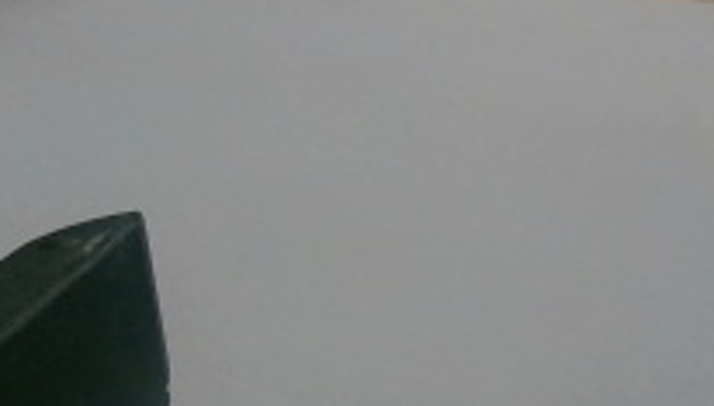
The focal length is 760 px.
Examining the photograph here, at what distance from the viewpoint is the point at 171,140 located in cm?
35.1

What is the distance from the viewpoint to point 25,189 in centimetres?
33.3

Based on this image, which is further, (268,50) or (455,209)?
(268,50)

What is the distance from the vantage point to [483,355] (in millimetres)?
209

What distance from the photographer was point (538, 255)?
242 millimetres

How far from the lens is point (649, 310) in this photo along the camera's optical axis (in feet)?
0.697

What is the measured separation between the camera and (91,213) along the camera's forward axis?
1.008ft

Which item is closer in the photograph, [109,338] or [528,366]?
[109,338]

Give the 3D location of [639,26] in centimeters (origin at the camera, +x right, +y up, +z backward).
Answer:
(15.0, 9.4, -38.9)

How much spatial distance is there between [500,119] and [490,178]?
48 mm

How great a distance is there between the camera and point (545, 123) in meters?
0.313

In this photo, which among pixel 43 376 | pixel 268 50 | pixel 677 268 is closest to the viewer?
pixel 43 376

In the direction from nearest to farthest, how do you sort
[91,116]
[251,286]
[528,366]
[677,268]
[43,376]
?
[43,376] < [528,366] < [677,268] < [251,286] < [91,116]

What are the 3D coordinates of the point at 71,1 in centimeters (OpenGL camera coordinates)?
(-18.6, 13.2, -54.3)

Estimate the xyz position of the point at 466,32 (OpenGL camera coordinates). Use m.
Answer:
(0.060, 0.092, -0.412)

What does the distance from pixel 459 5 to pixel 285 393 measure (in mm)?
304

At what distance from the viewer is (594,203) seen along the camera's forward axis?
26.1cm

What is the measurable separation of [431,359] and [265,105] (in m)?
0.191

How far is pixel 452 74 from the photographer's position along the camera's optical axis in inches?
14.49

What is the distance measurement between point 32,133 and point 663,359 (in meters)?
0.304

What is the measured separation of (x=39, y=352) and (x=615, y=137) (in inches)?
10.38

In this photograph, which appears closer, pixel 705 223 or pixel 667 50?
pixel 705 223

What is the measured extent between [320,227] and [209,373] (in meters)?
0.073
